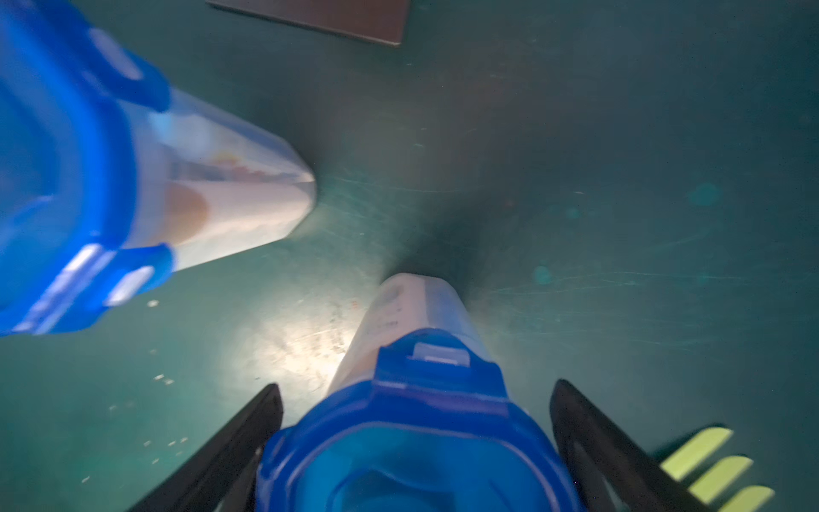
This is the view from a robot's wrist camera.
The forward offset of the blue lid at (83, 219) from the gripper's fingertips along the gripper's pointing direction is 5 mm.
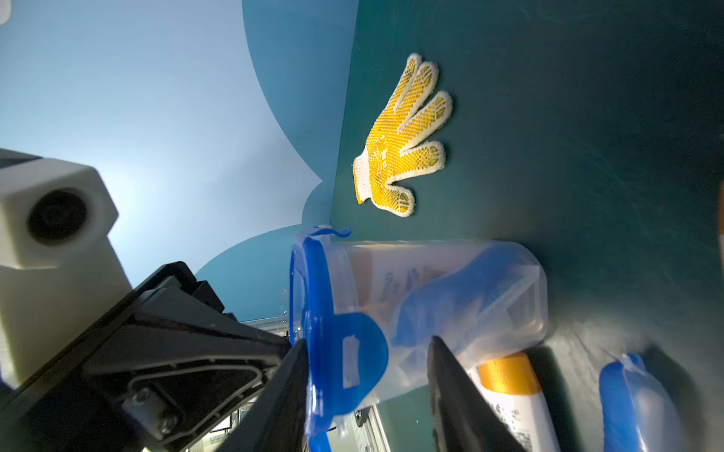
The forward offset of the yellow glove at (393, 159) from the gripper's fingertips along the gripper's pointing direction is 260 mm.
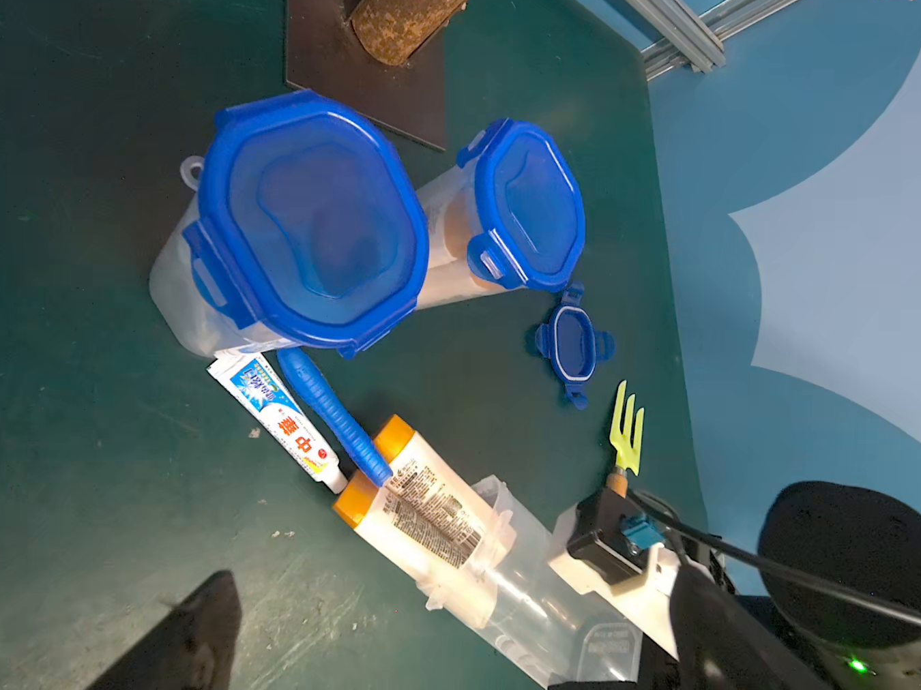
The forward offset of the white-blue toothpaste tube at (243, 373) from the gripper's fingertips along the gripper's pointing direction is 166 mm.
